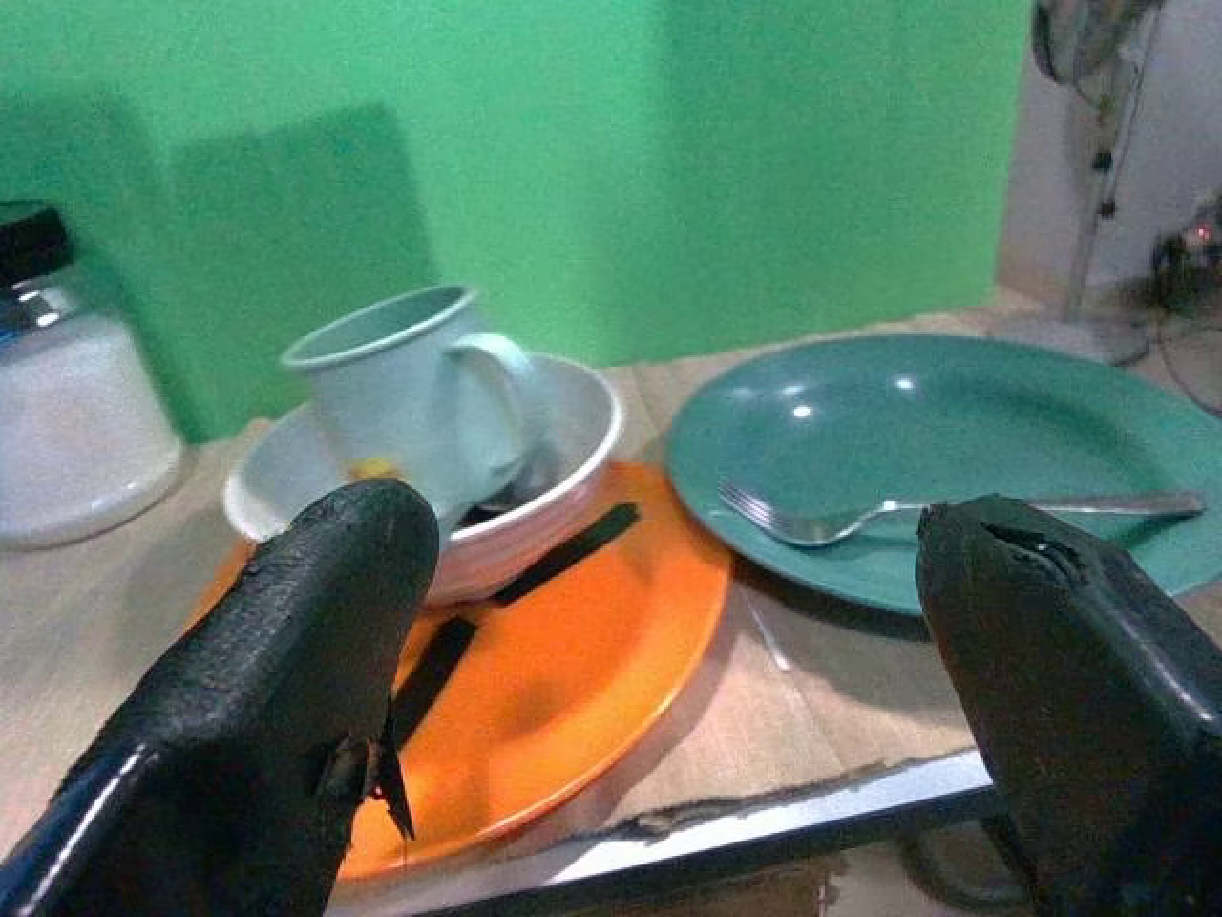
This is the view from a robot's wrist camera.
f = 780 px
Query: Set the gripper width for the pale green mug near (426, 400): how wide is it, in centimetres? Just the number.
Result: 8.5
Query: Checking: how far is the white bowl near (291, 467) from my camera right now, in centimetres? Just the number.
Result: 33.0
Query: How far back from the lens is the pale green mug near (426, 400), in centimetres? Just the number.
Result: 29.8
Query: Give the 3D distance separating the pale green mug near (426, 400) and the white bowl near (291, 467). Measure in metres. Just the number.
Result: 0.077
